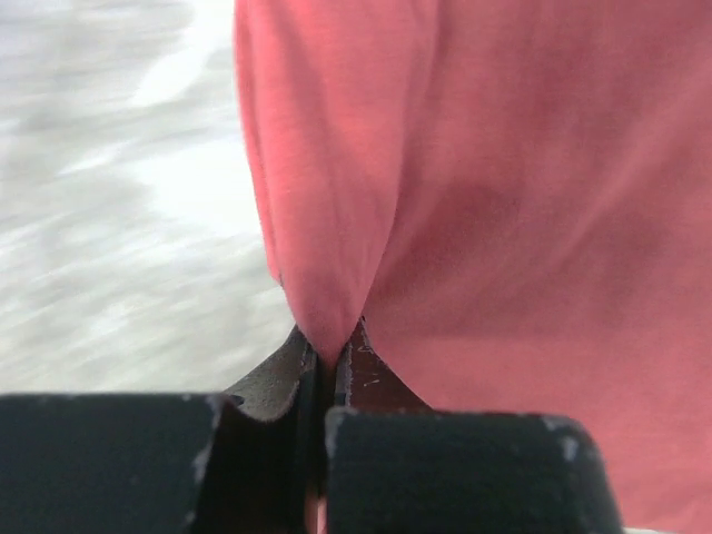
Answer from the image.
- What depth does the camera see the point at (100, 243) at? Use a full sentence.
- The distance from the camera to the point at (100, 243) comes out to 19.1 centimeters.
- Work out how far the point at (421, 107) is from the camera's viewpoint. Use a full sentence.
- The distance from the camera to the point at (421, 107) comes out to 13.4 centimeters.
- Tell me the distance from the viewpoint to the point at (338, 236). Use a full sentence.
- The distance from the camera to the point at (338, 236) comes out to 13.2 centimeters.
